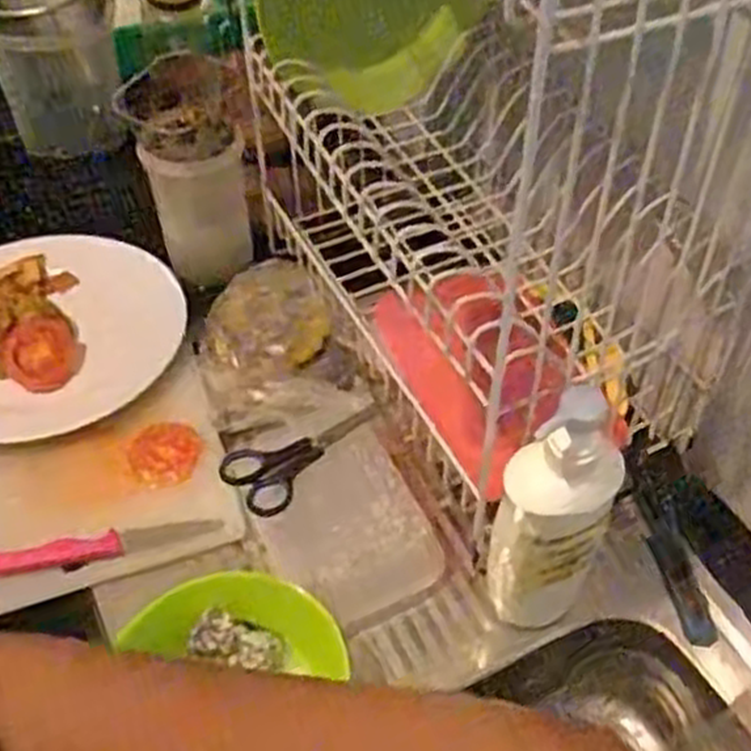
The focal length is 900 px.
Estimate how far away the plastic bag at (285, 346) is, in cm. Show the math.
Opposite edges: (279, 259), (279, 428)
Actual size ≈ 15.3 cm
Size in pixels = 428 − 259 = 169 px
Distance = focal length × actual size / size in pixels = 900 × 15.3 / 169 = 81.5 cm
